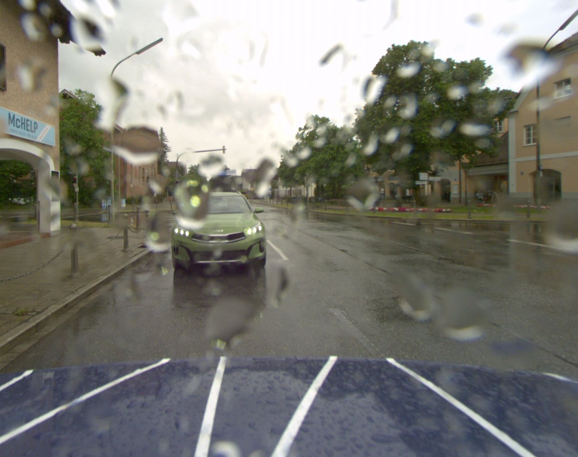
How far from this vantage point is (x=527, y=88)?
29.3 meters

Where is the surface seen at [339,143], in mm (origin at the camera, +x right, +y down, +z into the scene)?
(6104, -11165, 43813)

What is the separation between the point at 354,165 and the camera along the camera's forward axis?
42762 millimetres

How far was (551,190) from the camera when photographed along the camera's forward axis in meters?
31.9

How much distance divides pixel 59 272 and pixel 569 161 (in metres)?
32.8

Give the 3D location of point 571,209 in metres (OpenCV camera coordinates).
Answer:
(16.94, -1.42, 24.15)

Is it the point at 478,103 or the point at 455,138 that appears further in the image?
the point at 455,138

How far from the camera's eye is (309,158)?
52.0 metres

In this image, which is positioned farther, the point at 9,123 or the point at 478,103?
the point at 478,103

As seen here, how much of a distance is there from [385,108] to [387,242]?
19.1 m

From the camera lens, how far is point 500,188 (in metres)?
37.0

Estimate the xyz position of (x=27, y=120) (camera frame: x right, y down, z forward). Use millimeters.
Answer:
(-7189, -2938, 7423)

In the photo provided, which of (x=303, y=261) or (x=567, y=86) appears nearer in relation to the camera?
(x=303, y=261)

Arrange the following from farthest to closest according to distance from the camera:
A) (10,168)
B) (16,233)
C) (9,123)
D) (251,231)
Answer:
1. (10,168)
2. (16,233)
3. (9,123)
4. (251,231)

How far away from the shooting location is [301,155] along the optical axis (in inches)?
2284

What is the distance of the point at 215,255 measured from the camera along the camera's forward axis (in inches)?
215

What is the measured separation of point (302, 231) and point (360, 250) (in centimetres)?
417

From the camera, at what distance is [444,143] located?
988 inches

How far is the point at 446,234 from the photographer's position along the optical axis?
13.1 meters

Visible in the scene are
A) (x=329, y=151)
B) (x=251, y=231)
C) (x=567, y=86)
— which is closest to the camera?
(x=251, y=231)

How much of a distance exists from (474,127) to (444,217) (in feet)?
29.3

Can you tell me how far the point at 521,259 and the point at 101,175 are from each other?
38.6 m

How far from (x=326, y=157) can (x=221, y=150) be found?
568 inches
